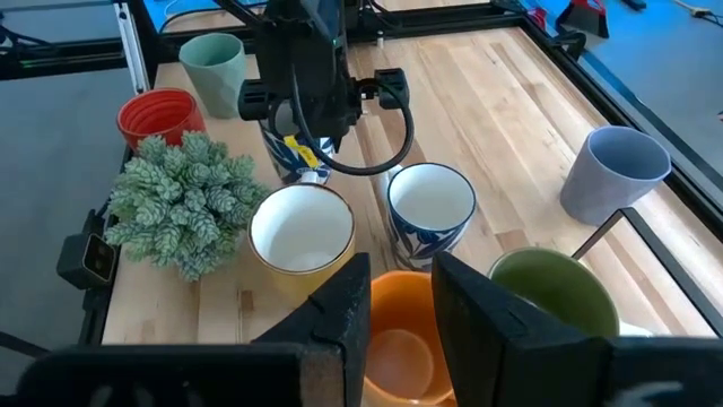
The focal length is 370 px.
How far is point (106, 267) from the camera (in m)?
0.40
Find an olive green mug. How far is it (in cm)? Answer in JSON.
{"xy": [548, 278], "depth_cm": 30.9}
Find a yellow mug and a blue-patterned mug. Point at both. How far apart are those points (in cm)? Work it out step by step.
Yellow mug: pixel (302, 219), depth ≈ 35.7 cm
Blue-patterned mug: pixel (427, 191), depth ≈ 38.3 cm
Difference in the image plane ≈ 12.9 cm
Depth difference = 38.3 - 35.7 = 2.6 cm
Straight-line distance = √(difference in the image plane² + depth difference²) = √(12.9² + 2.6²) = 13.2 cm
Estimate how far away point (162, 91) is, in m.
0.45
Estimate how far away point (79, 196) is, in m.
1.56
